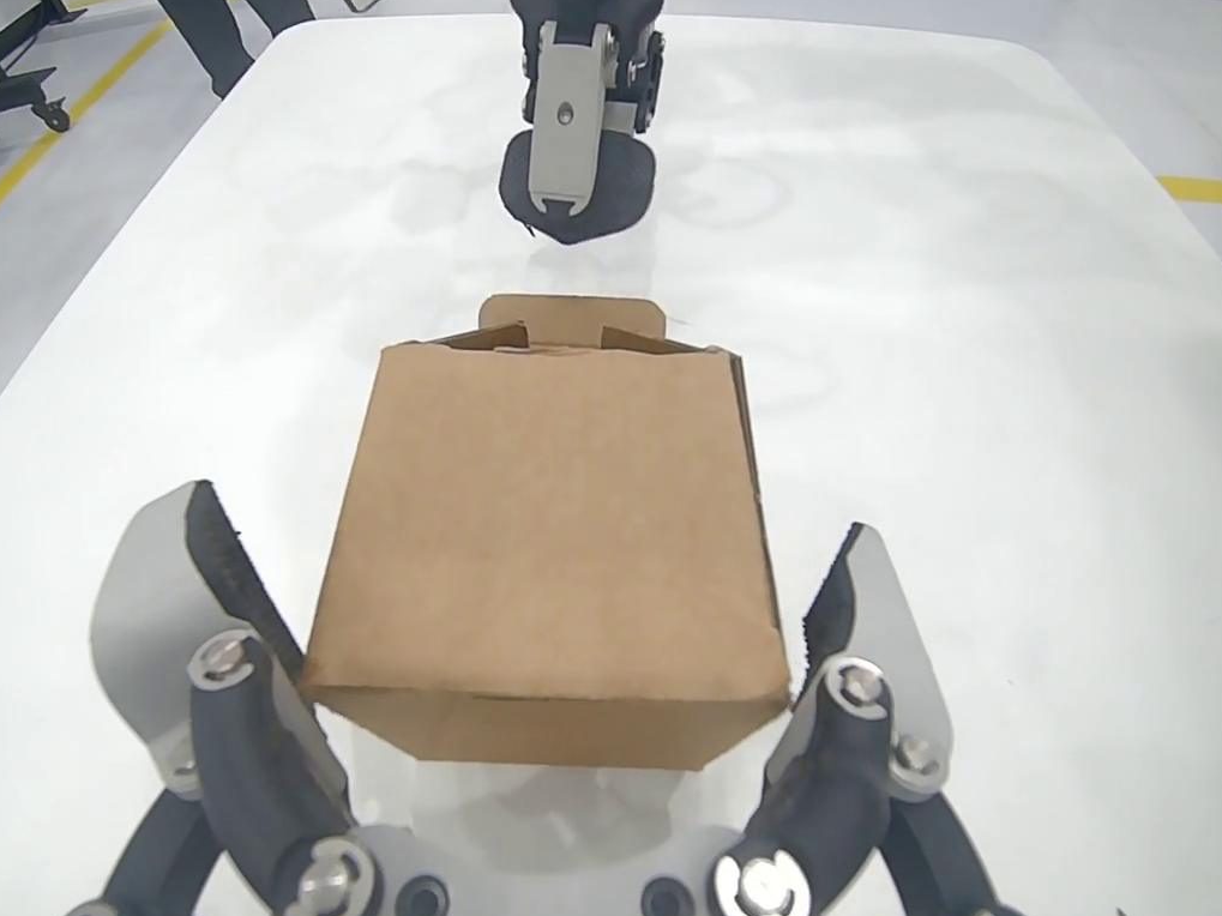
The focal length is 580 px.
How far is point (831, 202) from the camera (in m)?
0.296
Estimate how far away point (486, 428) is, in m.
0.119
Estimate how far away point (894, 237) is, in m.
0.279
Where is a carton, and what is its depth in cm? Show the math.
Pixel: (546, 529)
Edge pixels: (339, 522), (767, 539)
Size in pixels = sqrt((767 - 339)^2 + (539 - 522)^2) = 428 px
Physical size: about 7.9 cm
Distance from the camera = focal length * physical size / size in pixels = 580 * 7.9 / 428 = 10.7 cm
